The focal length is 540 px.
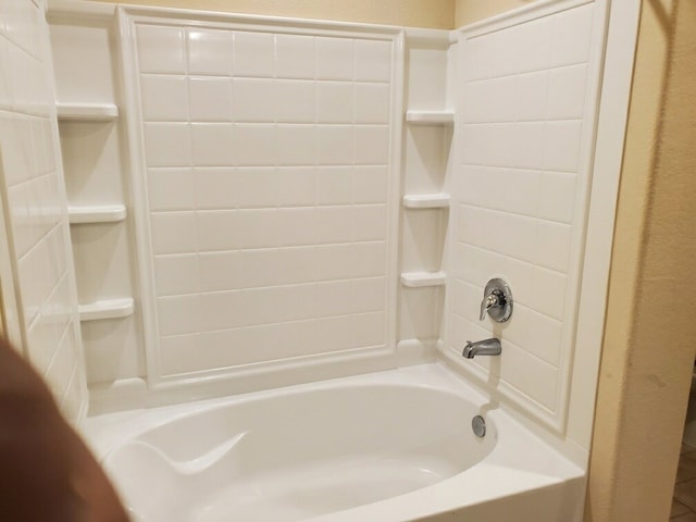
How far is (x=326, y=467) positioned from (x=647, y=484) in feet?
3.20

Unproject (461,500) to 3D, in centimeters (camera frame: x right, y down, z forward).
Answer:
(27, 57, 127)

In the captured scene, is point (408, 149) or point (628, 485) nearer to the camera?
point (628, 485)

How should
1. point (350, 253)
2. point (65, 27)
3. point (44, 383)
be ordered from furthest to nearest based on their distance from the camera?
point (350, 253) > point (65, 27) > point (44, 383)

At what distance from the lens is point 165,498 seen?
1.55 metres

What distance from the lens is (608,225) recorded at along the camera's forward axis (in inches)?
48.4

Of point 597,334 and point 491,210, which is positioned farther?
point 491,210

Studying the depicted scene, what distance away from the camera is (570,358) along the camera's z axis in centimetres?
137

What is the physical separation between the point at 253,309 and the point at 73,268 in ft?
1.78

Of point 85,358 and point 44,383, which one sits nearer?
point 44,383

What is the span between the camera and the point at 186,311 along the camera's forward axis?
1669 mm

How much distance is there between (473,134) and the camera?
67.2 inches

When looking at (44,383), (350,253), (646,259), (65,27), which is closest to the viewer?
(44,383)

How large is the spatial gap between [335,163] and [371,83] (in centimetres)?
28

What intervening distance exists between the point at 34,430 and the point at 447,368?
1.85 metres

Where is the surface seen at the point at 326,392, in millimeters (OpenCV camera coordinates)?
(-73, 450, 1839)

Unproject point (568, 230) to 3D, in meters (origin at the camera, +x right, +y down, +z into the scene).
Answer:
(0.55, -0.08, 1.35)

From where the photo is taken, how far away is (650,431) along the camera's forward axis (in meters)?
1.30

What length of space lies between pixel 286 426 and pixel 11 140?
3.97 ft

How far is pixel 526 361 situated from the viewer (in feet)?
5.03

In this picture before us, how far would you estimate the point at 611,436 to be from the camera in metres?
1.28

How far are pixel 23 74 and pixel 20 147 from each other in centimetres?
19

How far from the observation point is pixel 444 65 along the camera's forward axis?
71.2 inches
